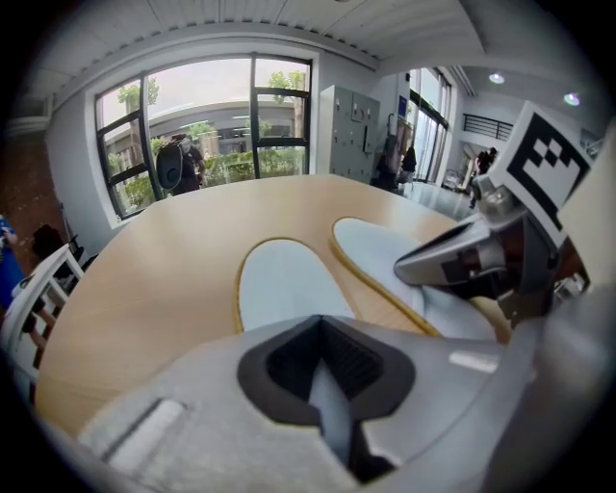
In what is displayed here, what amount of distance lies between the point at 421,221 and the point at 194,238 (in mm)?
474

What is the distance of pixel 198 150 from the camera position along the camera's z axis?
124.1cm

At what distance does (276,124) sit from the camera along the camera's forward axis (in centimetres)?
177.8

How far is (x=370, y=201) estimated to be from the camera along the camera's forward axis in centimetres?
39.2

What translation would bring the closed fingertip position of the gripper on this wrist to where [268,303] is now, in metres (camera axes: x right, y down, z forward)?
(-0.050, 0.002, 0.016)

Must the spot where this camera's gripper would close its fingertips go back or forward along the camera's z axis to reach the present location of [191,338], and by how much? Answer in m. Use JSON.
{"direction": "back", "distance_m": 0.021}

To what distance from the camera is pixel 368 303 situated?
135 millimetres

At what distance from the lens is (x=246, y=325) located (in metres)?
0.113

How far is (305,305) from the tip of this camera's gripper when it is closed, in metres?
0.022

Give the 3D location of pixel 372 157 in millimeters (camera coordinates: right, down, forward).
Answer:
(956, -1402, 2023)

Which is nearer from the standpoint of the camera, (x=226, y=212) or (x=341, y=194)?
(x=226, y=212)

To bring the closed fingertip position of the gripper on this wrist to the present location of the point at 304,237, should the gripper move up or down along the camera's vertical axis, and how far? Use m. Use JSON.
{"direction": "up", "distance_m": 0.065}

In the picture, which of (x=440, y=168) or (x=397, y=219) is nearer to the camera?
(x=397, y=219)

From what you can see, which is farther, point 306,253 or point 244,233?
point 244,233

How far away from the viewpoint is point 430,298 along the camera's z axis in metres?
0.131

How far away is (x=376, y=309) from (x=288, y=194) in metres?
0.400

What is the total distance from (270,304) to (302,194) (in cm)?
37.6

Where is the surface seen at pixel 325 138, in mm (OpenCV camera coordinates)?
(170, -1461, 1718)

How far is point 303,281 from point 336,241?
0.077m

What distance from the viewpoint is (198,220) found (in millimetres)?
285

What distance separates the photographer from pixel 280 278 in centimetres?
14.3

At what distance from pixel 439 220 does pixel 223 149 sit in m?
2.494

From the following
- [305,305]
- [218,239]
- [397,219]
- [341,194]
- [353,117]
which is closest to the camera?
[305,305]

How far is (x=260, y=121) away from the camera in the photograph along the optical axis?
1.658 metres

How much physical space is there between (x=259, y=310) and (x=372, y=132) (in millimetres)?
2595

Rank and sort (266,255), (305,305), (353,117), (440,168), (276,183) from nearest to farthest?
(305,305) < (266,255) < (276,183) < (353,117) < (440,168)

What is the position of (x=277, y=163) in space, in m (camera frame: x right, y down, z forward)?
(-0.582, -1.334, 2.148)
